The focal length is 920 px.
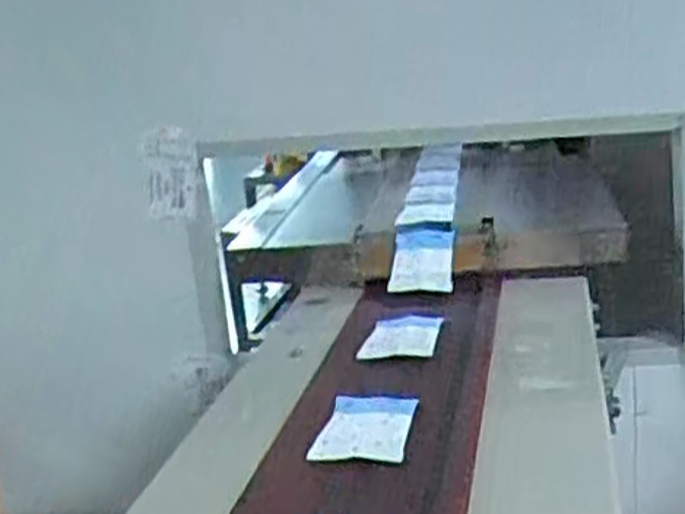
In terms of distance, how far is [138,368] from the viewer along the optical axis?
1.598 meters

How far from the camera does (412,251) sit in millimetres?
1341

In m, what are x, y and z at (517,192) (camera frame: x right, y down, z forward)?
(0.314, -0.116, 1.638)

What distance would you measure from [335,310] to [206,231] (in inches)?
11.21

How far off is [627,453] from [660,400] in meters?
0.131

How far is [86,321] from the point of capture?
1624 millimetres

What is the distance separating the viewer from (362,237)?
4.395 feet

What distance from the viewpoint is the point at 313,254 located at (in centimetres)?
135.3

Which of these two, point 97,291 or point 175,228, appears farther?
point 97,291

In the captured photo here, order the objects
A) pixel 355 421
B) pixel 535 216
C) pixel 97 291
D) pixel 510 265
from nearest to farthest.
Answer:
pixel 355 421, pixel 510 265, pixel 97 291, pixel 535 216

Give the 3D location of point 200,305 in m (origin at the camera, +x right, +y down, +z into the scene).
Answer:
(-0.224, 0.077, 1.468)

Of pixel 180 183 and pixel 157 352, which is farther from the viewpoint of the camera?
pixel 157 352

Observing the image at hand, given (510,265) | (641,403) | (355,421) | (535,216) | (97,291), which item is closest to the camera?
(355,421)

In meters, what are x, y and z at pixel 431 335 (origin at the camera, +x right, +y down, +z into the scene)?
(0.106, 0.093, 1.097)

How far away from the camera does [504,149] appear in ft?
4.658

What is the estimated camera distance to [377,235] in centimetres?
135.9

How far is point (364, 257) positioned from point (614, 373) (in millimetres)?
417

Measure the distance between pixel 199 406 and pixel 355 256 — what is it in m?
0.408

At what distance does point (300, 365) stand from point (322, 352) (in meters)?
0.043

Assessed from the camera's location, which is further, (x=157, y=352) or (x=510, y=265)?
(x=157, y=352)

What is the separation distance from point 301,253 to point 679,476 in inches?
31.50

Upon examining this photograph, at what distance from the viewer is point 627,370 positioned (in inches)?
54.22

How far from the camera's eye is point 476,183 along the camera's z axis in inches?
63.21
